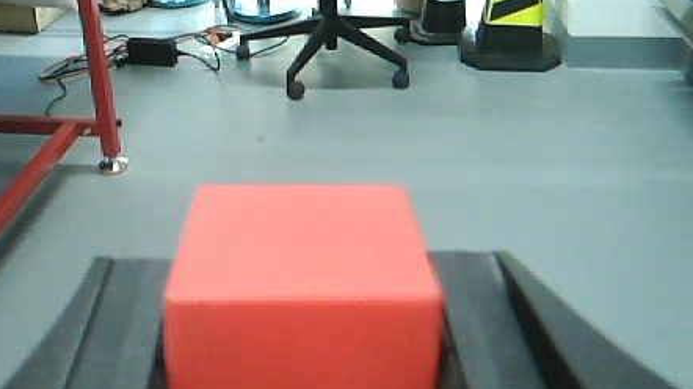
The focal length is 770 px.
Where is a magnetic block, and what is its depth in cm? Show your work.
Location: (303, 323)
Edges: (165, 341), (439, 341)
Size in the image = 439 − 165 = 274 px
Actual size ≈ 3.1 cm
Depth = focal length × actual size / size in the image = 770 × 3.1 / 274 = 8.7 cm
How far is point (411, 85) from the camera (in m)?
2.493
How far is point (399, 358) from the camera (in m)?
0.087
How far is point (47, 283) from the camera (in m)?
1.688
